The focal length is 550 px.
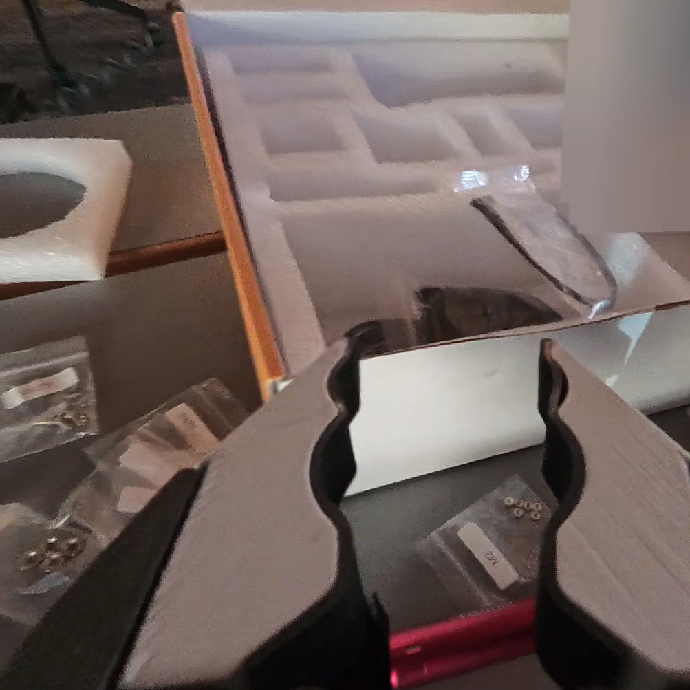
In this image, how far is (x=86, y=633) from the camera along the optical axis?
0.232 ft

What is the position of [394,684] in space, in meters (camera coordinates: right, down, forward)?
(0.018, 0.116, 0.179)

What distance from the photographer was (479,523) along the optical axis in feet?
0.75

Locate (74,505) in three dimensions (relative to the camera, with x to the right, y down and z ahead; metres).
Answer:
(-0.102, 0.065, 0.240)

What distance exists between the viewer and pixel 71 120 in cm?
45.4

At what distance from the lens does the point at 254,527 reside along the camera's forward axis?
0.08m

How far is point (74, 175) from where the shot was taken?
392 millimetres

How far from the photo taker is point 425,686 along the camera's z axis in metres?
0.19

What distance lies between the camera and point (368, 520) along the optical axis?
0.23m

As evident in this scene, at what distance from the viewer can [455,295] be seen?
253 millimetres

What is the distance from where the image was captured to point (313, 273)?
0.849 ft
